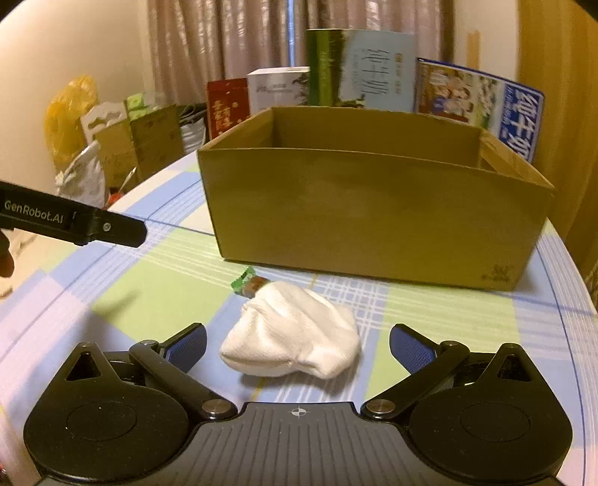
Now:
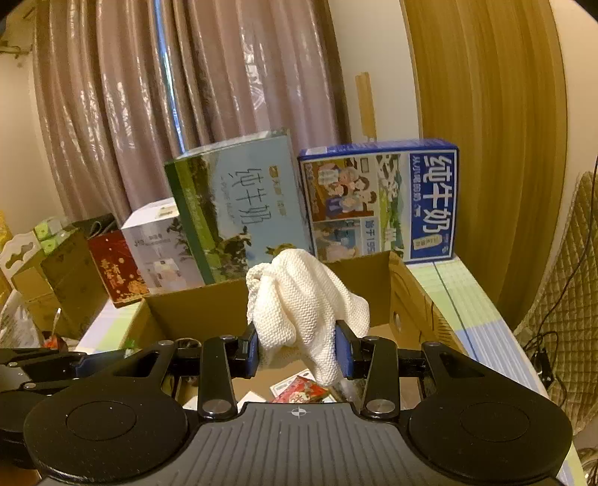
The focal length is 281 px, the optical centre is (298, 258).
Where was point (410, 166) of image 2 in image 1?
[505, 93]
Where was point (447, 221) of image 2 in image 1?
[526, 151]
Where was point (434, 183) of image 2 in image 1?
[521, 115]
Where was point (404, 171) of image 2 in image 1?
[499, 96]
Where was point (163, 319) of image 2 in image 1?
[279, 131]
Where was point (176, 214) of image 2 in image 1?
[306, 70]
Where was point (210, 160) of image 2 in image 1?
[348, 35]
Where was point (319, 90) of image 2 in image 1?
[431, 41]
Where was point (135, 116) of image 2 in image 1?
[251, 21]
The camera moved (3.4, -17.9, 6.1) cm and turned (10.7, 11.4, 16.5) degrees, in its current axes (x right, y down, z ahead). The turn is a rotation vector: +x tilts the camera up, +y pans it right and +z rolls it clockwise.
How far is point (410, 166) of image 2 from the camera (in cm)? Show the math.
In image 1: (505, 93)
Lens distortion: too large to triangulate
Depth by eye ~ 42.5 cm
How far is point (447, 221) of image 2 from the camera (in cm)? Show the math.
In image 1: (526, 151)
Lens distortion: too large to triangulate
Depth by eye ~ 46.4 cm
